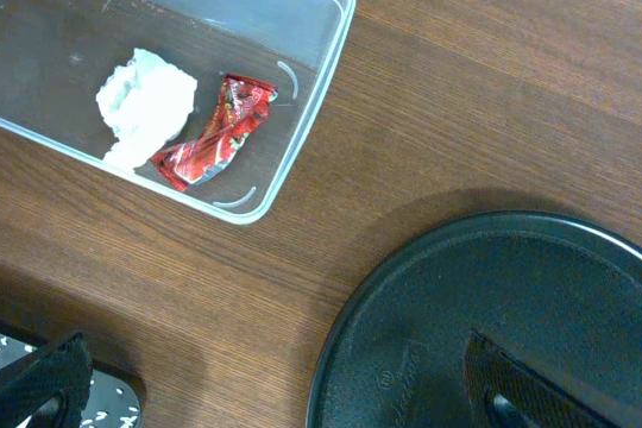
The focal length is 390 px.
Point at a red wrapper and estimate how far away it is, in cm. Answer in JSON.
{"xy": [189, 162], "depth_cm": 29.8}
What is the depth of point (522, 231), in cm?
33.0
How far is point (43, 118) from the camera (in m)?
0.332
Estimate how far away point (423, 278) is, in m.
0.320
